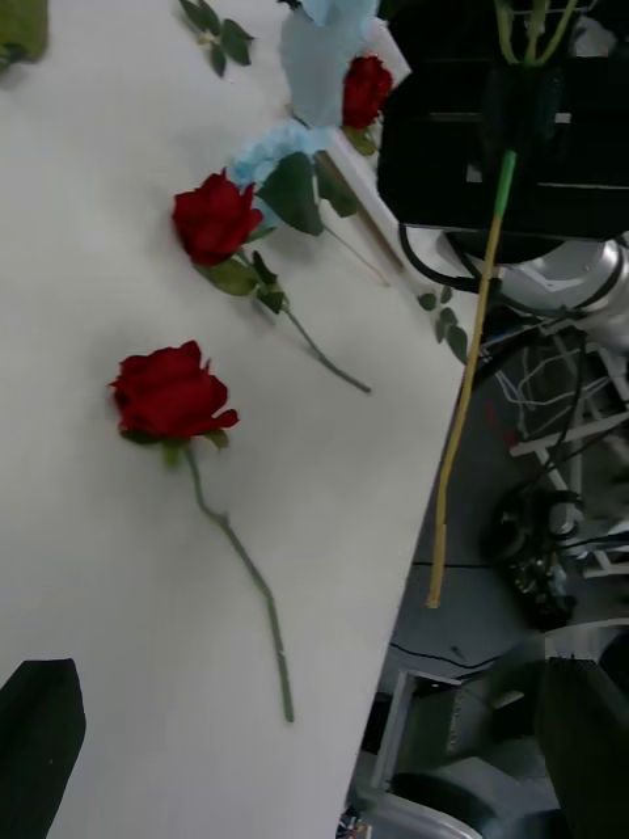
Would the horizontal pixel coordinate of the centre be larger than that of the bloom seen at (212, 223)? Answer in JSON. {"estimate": "yes"}
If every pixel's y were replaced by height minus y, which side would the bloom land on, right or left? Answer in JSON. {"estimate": "left"}
